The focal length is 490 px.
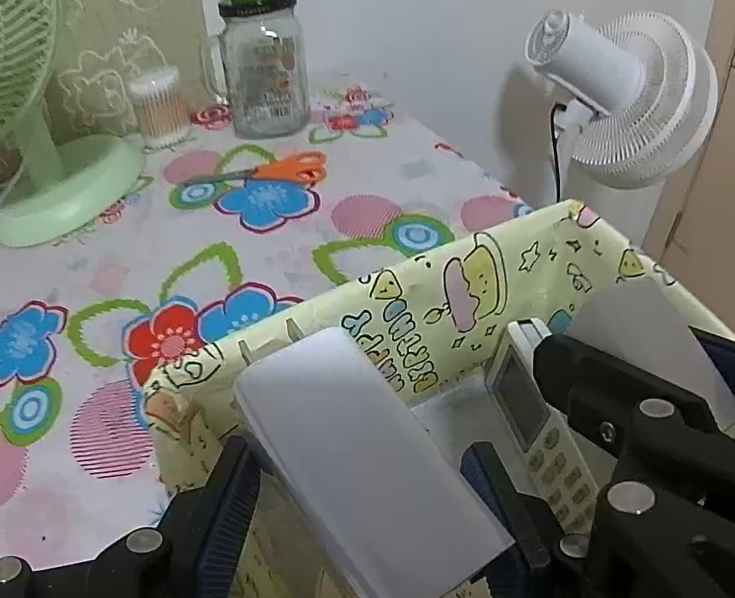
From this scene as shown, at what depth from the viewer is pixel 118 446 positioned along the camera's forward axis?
23.0 centimetres

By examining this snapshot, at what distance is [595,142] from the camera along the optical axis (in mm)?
621

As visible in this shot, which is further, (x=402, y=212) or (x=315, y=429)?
(x=402, y=212)

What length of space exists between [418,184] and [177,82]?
26.9cm

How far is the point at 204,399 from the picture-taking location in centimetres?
15.3

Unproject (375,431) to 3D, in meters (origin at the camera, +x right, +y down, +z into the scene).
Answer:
(0.001, 0.023, 0.084)

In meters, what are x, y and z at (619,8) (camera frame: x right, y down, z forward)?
(0.464, -0.539, 0.698)

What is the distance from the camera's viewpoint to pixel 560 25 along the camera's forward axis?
1.726ft

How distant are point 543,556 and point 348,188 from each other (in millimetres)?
349

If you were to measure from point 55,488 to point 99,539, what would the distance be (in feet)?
0.143

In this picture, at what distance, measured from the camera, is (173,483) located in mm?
118

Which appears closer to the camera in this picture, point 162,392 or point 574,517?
point 162,392

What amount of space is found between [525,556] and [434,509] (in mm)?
17

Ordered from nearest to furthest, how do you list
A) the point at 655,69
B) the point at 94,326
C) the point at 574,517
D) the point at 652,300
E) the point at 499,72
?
1. the point at 652,300
2. the point at 574,517
3. the point at 94,326
4. the point at 655,69
5. the point at 499,72

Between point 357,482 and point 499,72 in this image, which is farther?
point 499,72

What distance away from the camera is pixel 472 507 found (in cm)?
7.4

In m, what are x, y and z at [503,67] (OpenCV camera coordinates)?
(0.216, -0.369, 0.696)

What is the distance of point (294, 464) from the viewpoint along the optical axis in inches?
3.16

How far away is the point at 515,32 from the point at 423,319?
0.668 metres

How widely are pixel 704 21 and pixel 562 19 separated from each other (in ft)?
2.118

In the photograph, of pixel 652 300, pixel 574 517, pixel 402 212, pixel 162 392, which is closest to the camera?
pixel 652 300

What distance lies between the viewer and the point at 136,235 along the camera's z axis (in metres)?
0.357

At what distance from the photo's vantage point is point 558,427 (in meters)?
0.183
